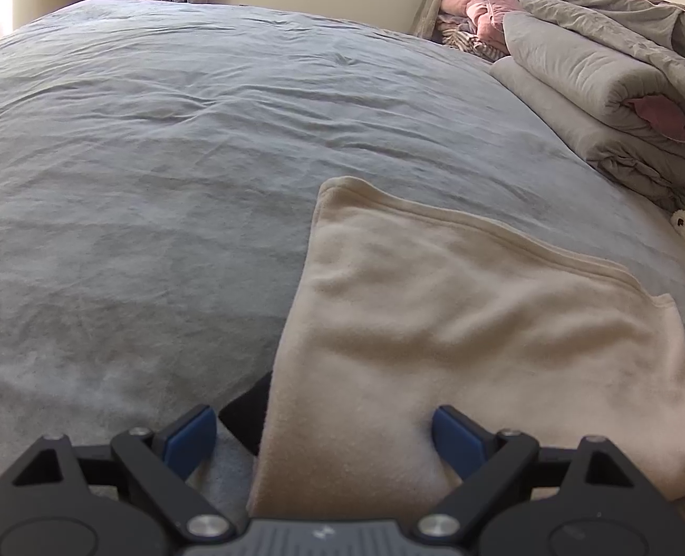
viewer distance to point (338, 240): 0.226 metres
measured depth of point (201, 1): 1.775 metres
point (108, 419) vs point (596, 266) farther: Point (596, 266)
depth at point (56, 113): 0.321 metres
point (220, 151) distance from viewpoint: 0.307 metres
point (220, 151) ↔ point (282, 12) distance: 1.100 metres
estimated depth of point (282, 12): 1.081 metres
